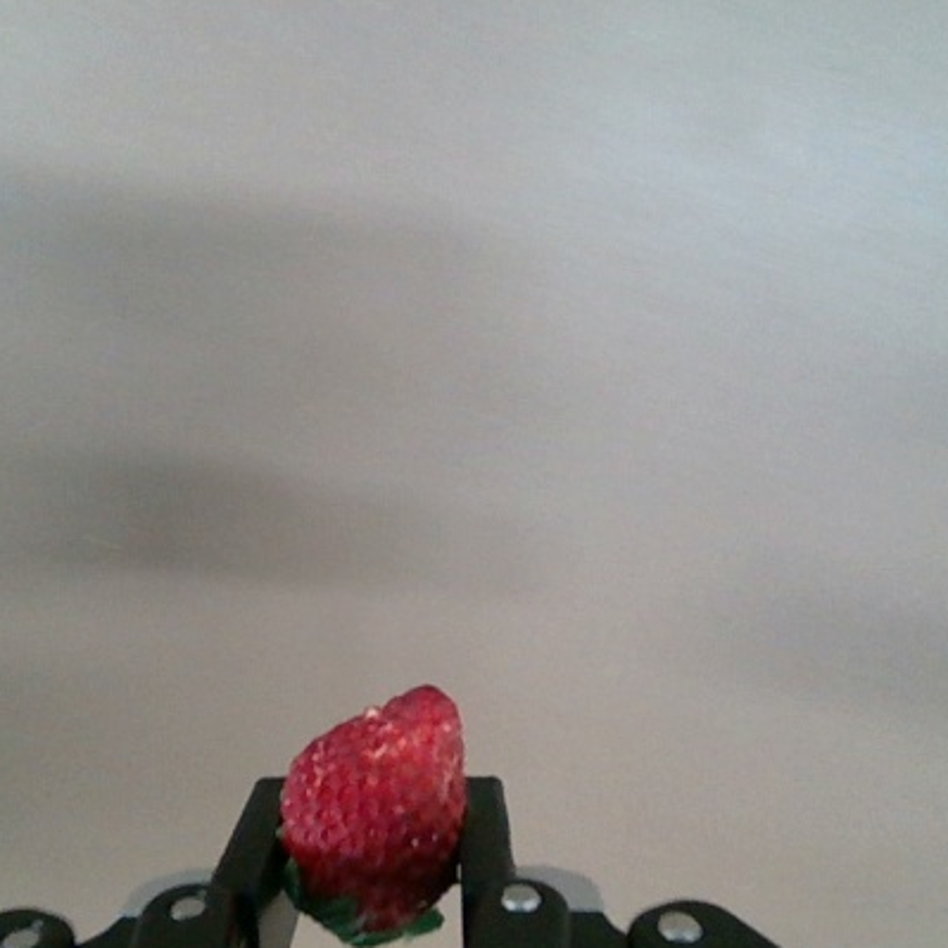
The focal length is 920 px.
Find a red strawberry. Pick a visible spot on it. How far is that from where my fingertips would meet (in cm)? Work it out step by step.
Where the fingertips would meet: pixel (377, 825), depth ≈ 16.4 cm
Red strawberry: pixel (371, 801), depth ≈ 13.2 cm
Forward = object depth − fingertip depth = 13.2 − 16.4 = -3.2 cm
Right of the fingertips ≈ 0.1 cm
Down from the fingertips ≈ -1.5 cm
Distance = √(forward² + right² + down²) = √((-3.2)² + 0.1² + (-1.5)²) = 3.5 cm
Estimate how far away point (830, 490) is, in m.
0.305
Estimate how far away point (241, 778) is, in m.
0.348
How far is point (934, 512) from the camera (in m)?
0.306
